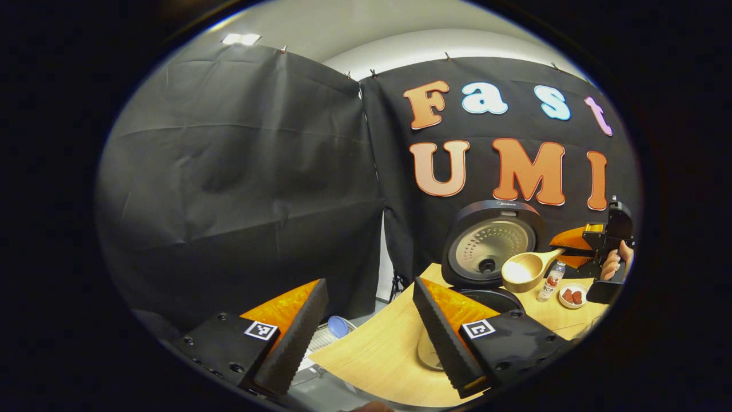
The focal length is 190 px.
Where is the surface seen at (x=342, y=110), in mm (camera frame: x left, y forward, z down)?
(147, 982, -698)

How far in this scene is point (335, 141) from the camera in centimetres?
90.6

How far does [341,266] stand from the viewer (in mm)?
981

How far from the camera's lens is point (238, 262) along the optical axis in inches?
19.07

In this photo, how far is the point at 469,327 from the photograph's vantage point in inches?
2.40

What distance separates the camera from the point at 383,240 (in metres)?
1.325

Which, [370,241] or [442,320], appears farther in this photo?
[370,241]

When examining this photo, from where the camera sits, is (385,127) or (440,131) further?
(385,127)

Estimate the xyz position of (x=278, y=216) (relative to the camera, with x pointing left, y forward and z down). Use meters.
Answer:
(0.326, 0.629, 0.034)

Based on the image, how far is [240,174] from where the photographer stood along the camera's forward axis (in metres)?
0.500

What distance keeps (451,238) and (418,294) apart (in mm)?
264

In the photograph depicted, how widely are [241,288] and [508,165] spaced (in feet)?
4.058

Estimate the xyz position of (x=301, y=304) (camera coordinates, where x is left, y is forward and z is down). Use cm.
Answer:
(4.3, 10.0, 7.2)

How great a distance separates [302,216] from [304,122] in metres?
0.493

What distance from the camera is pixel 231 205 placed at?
18.76 inches

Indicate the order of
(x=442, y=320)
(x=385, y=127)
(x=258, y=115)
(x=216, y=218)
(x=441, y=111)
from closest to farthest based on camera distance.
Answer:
(x=442, y=320) < (x=216, y=218) < (x=258, y=115) < (x=441, y=111) < (x=385, y=127)

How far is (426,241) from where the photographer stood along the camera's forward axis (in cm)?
111.3

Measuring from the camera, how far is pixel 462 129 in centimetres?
76.1

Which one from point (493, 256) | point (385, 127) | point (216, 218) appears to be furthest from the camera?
point (385, 127)

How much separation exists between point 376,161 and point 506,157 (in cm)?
82.5

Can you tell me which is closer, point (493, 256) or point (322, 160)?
point (493, 256)

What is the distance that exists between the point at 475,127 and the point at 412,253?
102.1cm

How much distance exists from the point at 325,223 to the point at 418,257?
0.761m
